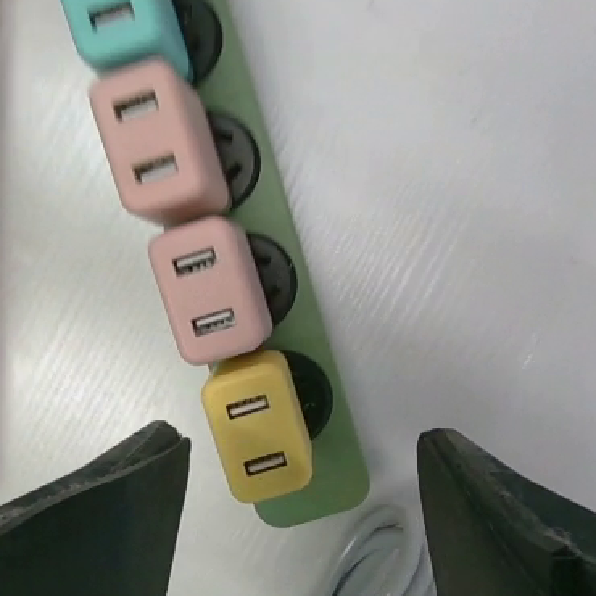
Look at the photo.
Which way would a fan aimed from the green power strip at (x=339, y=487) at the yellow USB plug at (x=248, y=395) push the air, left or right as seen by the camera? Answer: left
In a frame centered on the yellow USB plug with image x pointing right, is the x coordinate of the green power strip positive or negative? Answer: positive
